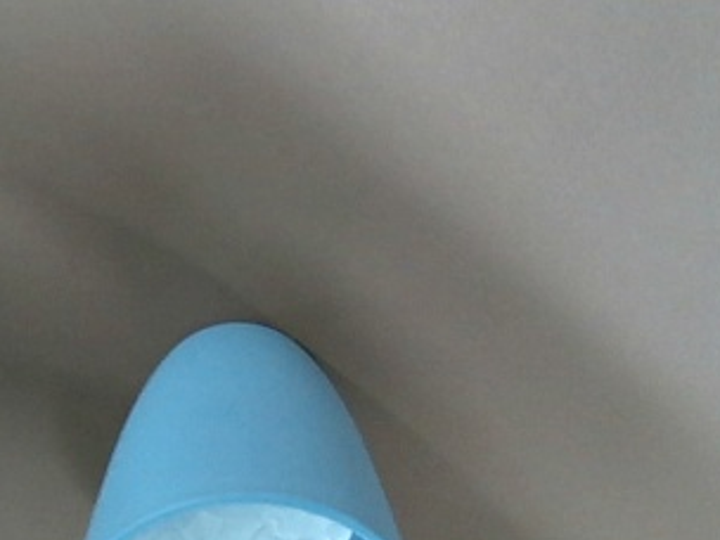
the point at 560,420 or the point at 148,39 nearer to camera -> Should be the point at 148,39.
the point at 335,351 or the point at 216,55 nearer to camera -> Should be the point at 216,55.
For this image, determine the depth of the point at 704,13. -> 26.3 centimeters from the camera.
